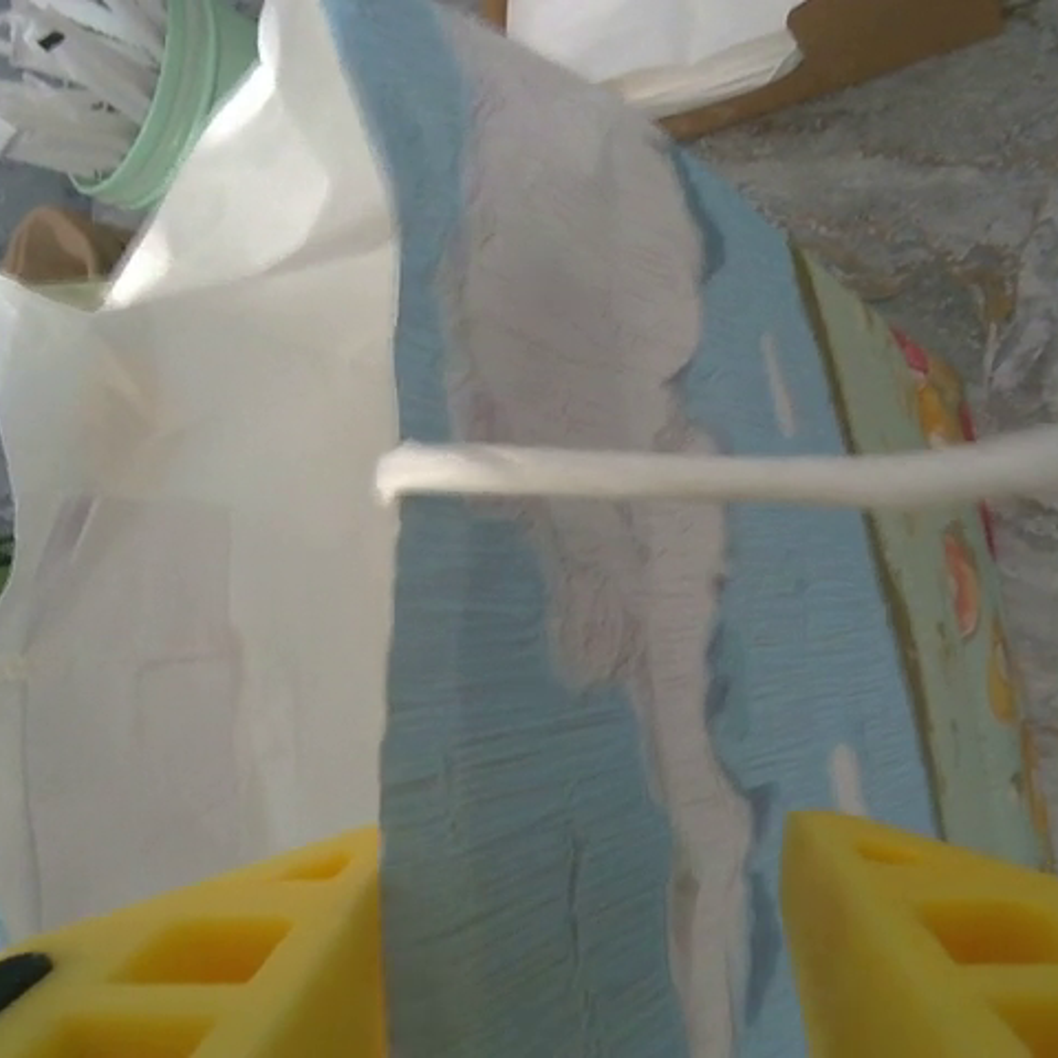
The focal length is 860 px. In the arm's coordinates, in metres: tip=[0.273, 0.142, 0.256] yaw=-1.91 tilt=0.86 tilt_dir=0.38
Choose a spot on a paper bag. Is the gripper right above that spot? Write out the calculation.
Paper bag: pixel (164, 688)
Going straight down, the gripper lands at: (601, 855)
Gap right in the image ≈ -0.121 m
Gap up in the image ≈ 0.019 m
Image right, in the arm's axes = (cos(yaw), sin(yaw)) = (cos(-1.91), sin(-1.91)) = (-0.333, -0.943)
Image up, in the arm's axes = (-sin(yaw), cos(yaw)) = (0.943, -0.333)
Move = gap right × image right + gap up × image up = -0.121 × (-0.333, -0.943) + 0.019 × (0.943, -0.333) = (0.058, 0.108) m
Target = tip + move = (0.273, 0.142) + (0.058, 0.108) = (0.331, 0.250) m
Distance to move = √(0.058² + 0.108²) = 0.123 m
Lined up (within 0.02 m)? 0.123 ≥ 0.02, so no
